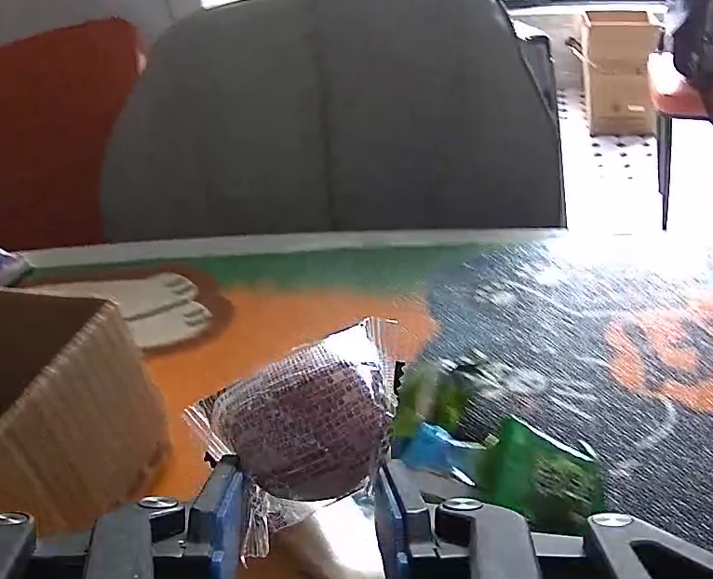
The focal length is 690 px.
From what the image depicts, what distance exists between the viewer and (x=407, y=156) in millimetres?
679

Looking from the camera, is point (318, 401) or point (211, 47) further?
point (211, 47)

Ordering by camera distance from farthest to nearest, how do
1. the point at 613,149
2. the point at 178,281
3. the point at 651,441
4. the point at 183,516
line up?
the point at 613,149
the point at 178,281
the point at 651,441
the point at 183,516

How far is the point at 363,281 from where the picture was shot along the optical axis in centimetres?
48.2

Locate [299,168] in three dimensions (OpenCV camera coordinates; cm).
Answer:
(-6.0, -12.7, 72.7)

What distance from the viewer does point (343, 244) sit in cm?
53.4

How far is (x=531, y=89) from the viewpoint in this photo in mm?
600

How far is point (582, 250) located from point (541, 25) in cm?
278.6

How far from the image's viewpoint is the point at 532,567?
0.079 metres

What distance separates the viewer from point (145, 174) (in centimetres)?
70.6

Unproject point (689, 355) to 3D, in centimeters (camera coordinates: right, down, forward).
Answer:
(19.0, 3.6, 36.3)

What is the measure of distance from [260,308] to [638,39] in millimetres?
2296

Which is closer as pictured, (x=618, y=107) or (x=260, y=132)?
(x=260, y=132)

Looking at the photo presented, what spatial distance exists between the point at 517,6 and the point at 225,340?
299.5cm

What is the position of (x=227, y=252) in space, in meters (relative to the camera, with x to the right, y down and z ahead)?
(-0.103, -0.030, 0.552)

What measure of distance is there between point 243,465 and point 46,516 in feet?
0.549

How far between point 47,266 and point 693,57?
5.307ft

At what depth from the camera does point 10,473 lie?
238 mm

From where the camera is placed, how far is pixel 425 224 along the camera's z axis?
0.683 meters

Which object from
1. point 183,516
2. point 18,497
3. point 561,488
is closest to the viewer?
point 183,516

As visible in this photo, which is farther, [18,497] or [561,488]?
[561,488]

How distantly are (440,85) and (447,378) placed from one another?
39.2cm

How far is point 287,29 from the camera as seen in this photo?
0.703 metres
